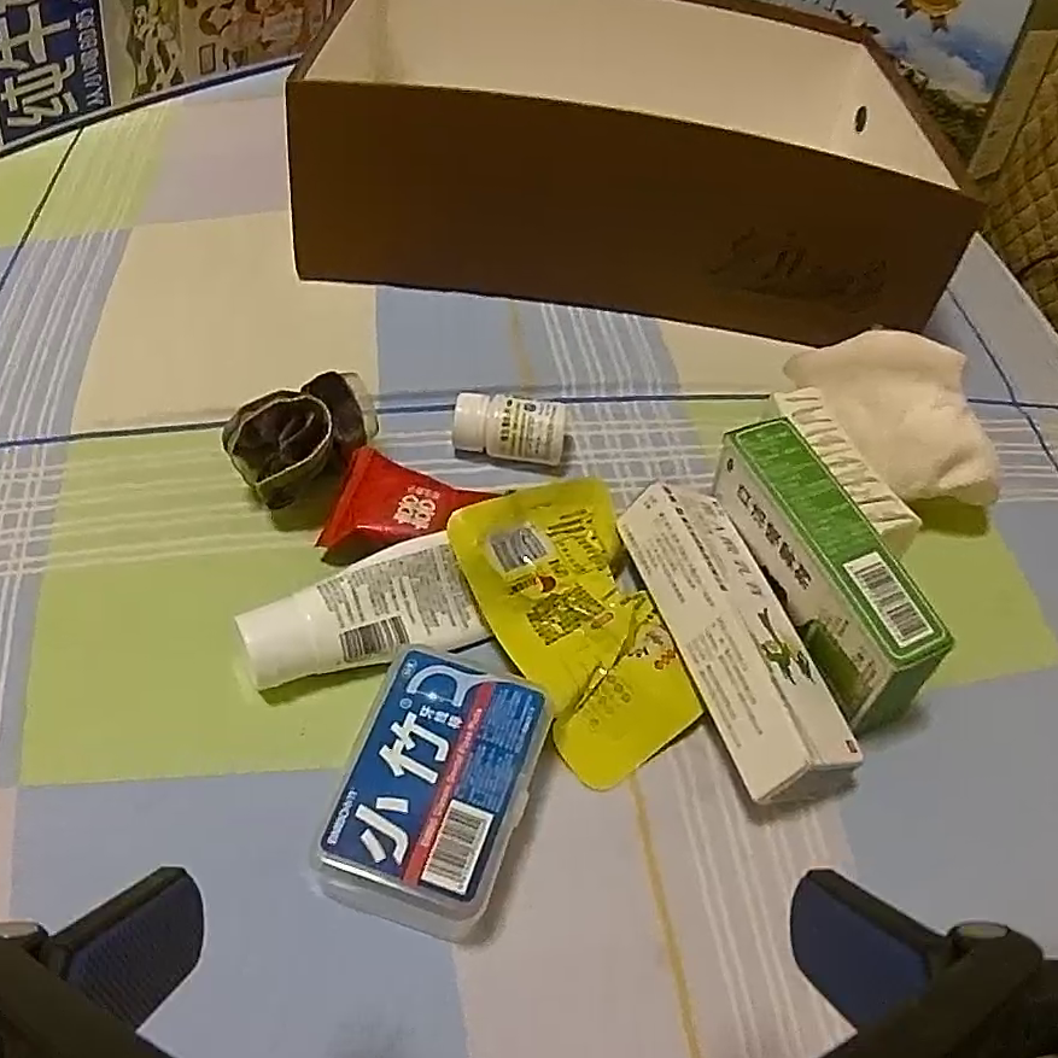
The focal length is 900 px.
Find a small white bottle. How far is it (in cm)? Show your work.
Pixel: (507, 425)
Edges: (452, 421), (569, 439)
Size in the image = √((569 − 452)² + (439 − 421)²) = 118 px
Real size ≈ 5.0 cm
Distance = focal length × real size ÷ size in the image = 900 × 5.0 ÷ 118 = 38.1 cm
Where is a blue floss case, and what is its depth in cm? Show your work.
Pixel: (434, 787)
Edges: (386, 920), (479, 669)
Size in the image = √((479 − 386)² + (920 − 669)²) = 268 px
Real size ≈ 8.5 cm
Distance = focal length × real size ÷ size in the image = 900 × 8.5 ÷ 268 = 28.5 cm
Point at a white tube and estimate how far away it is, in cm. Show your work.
Pixel: (363, 611)
Edges: (240, 649), (465, 586)
Size in the image = √((465 − 240)² + (649 − 586)²) = 234 px
Real size ≈ 8.5 cm
Distance = focal length × real size ÷ size in the image = 900 × 8.5 ÷ 234 = 32.7 cm
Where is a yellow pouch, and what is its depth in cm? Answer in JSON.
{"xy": [582, 607], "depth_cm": 32.2}
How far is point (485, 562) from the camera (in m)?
0.312
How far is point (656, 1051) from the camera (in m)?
0.268
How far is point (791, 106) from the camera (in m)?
0.537
